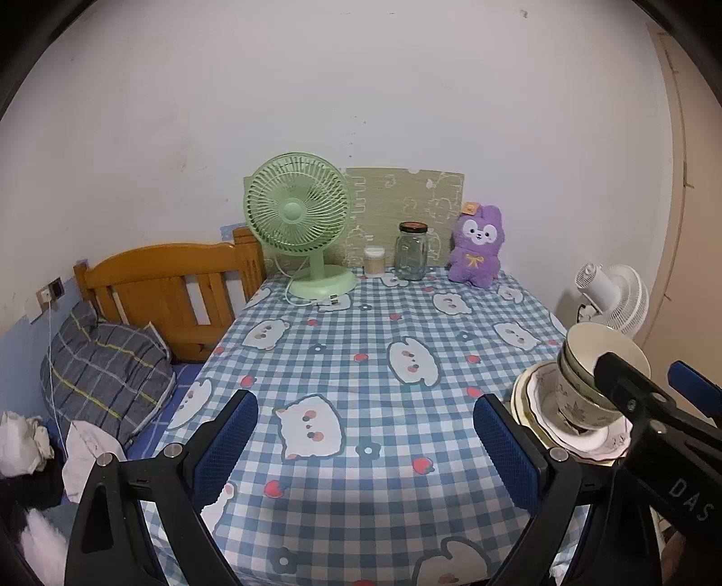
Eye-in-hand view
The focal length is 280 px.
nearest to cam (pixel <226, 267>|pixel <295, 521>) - Pixel <295, 521>.
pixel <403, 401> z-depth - 14 inches.
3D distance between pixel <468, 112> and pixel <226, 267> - 32 inches.
